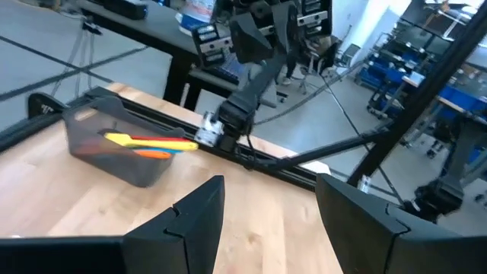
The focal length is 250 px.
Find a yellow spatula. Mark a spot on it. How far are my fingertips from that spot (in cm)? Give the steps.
Where the fingertips would meet: at (268, 182), depth ≈ 11.0 cm
Yellow spatula: at (120, 138), depth ≈ 45.5 cm
Ahead = object depth - fingertip depth = 45.5 - 11.0 = 34.5 cm
Right of the fingertips ≈ -24.2 cm
Down from the fingertips ≈ -2.2 cm
Total distance = sqrt(ahead^2 + right^2 + down^2) = sqrt(34.5^2 + (-24.2)^2 + (-2.2)^2) = 42.2 cm
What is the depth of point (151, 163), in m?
0.436
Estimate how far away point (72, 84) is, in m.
2.155
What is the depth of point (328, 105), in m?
4.439
